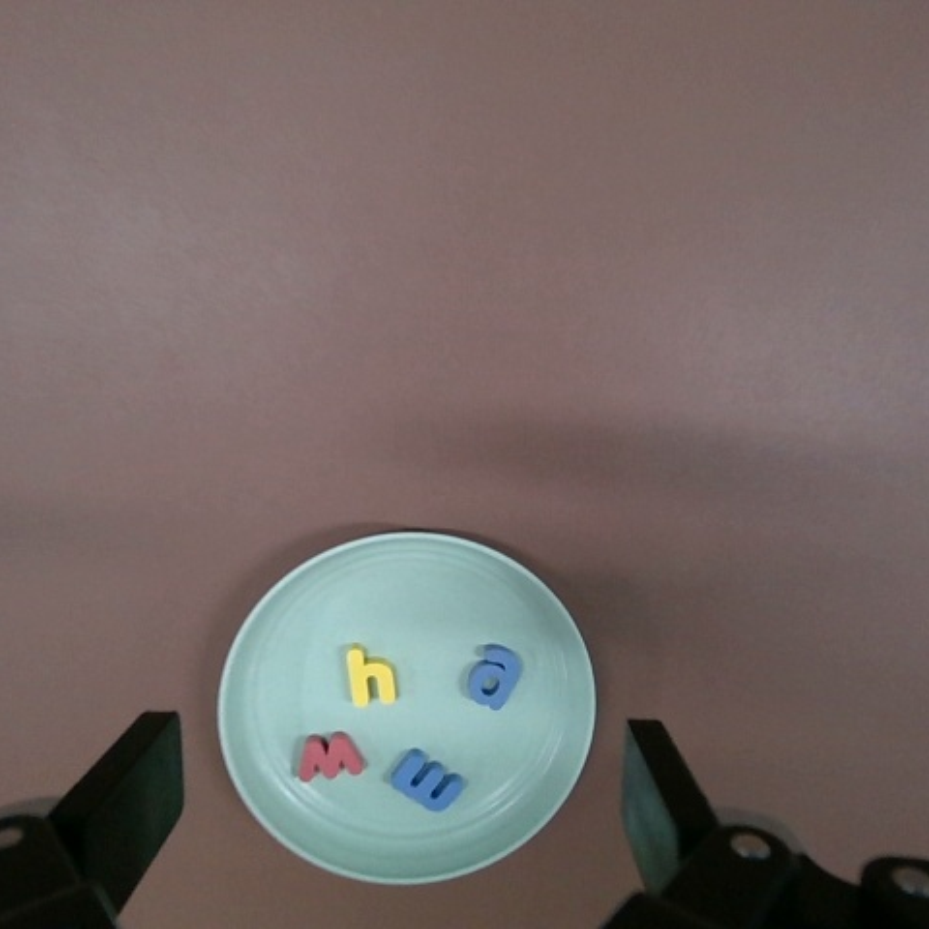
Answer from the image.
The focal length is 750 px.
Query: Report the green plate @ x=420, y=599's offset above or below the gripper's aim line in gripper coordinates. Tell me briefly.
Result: The gripper should go 2.8 centimeters down.
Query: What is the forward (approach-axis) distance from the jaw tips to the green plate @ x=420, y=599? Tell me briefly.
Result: About 24.5 centimeters along the axis.
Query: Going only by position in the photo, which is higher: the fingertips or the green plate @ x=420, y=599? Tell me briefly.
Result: The green plate @ x=420, y=599 is higher in the photo.
